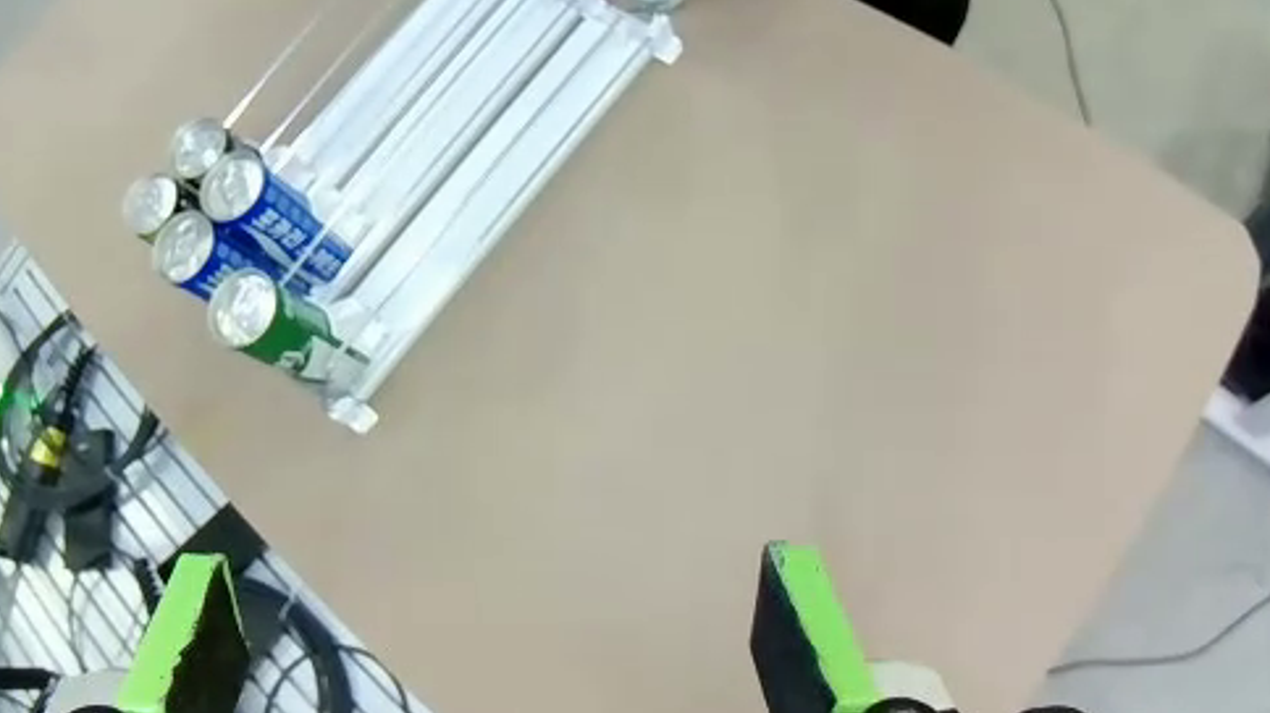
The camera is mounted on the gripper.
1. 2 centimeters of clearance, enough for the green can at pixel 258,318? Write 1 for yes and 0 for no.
0
